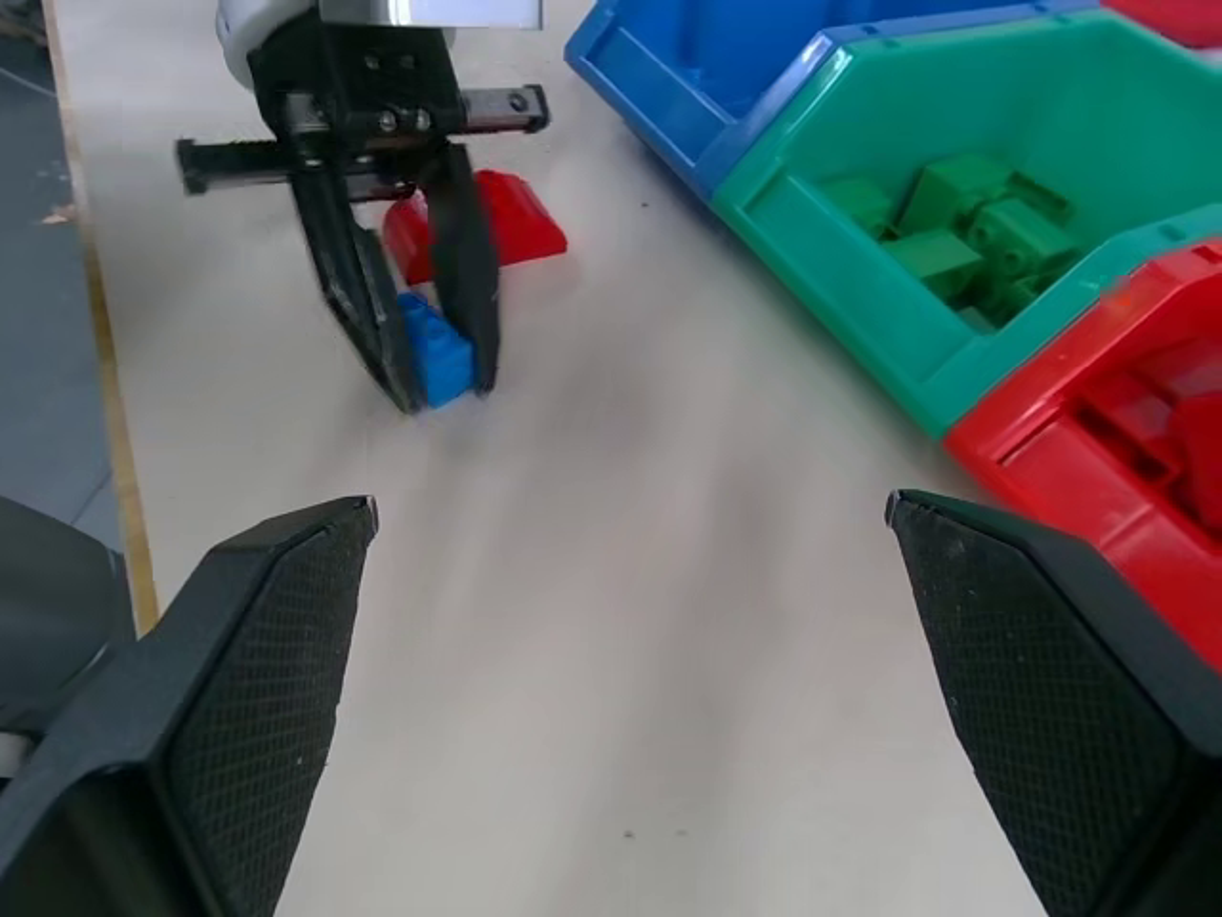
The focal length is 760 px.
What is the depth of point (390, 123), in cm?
20.6
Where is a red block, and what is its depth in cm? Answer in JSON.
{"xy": [527, 234], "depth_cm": 27.0}
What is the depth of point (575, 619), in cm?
19.1
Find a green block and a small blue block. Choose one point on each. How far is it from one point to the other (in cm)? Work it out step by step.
Green block: pixel (936, 256), depth ≈ 24.9 cm
Small blue block: pixel (443, 352), depth ≈ 21.8 cm
Gap in the image plane ≈ 16.0 cm
Depth gap = 24.9 − 21.8 = 3.1 cm
Straight-line distance = √(gap in the image plane² + depth gap²) = √(16.0² + 3.1²) = 16.3 cm
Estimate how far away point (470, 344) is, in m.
0.226
